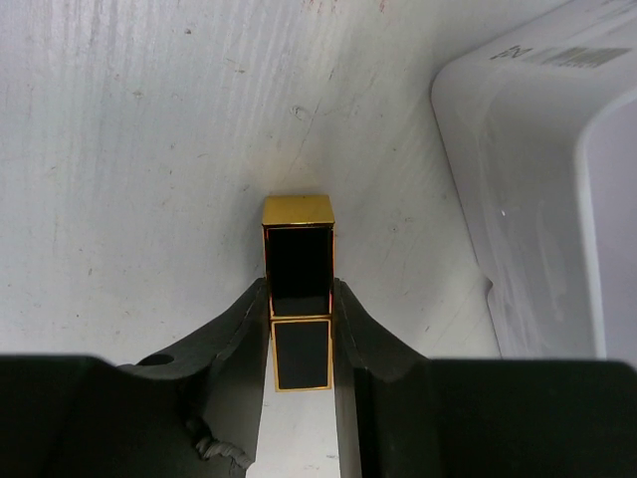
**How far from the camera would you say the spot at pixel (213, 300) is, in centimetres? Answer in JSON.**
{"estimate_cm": 15.5}

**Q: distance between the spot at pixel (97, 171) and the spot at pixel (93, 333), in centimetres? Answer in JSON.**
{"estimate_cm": 6.8}

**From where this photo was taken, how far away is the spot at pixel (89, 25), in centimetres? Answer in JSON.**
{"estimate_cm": 10.6}

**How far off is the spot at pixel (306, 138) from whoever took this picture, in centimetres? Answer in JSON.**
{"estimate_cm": 13.0}

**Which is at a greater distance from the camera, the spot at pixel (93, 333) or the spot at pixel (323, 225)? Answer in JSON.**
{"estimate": "spot at pixel (93, 333)"}

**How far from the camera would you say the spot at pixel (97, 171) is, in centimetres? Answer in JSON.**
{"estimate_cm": 12.4}

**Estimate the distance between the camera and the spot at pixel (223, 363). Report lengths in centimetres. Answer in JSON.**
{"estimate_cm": 7.1}

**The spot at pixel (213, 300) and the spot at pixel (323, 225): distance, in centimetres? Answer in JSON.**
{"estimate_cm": 6.1}

